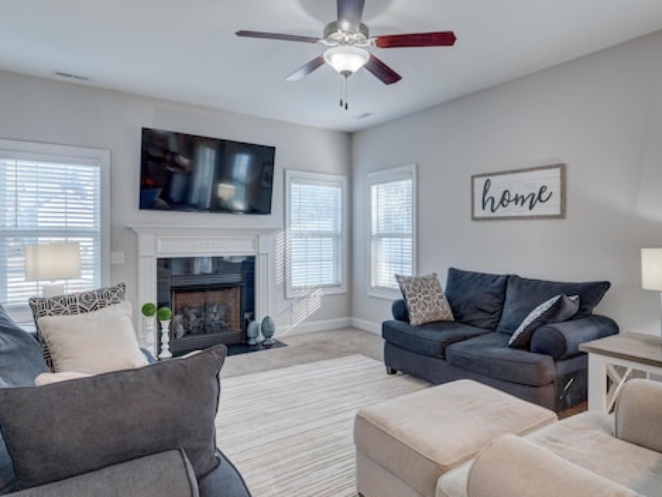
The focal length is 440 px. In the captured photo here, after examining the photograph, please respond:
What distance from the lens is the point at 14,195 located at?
4353 mm

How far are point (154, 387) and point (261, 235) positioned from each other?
14.8 ft

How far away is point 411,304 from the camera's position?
159 inches

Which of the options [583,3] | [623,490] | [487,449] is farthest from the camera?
[583,3]

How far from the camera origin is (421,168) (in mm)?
5145

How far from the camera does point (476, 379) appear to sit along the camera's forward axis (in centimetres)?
324

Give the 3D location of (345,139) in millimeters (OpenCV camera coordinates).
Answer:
(217, -1566, 6273)

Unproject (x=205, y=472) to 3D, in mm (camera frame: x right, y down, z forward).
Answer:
(-352, 635, 1295)

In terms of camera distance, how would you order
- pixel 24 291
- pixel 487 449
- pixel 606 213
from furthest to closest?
pixel 24 291
pixel 606 213
pixel 487 449

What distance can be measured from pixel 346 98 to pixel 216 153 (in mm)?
1652

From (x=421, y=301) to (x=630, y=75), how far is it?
8.16 ft

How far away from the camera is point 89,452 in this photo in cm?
111

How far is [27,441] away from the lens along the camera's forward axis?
1066 mm

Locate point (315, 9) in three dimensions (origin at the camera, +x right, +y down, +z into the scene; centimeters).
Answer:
(-10, -158, 291)

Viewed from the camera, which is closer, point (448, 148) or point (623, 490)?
point (623, 490)

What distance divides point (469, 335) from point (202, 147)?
11.7 ft

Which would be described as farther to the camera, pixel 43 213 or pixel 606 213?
pixel 43 213

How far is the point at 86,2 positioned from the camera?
296cm

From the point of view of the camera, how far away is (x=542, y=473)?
116 cm

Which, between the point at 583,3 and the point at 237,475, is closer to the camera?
the point at 237,475

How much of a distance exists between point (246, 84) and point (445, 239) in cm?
264

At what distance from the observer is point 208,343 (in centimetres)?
534

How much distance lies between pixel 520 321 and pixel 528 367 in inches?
28.4
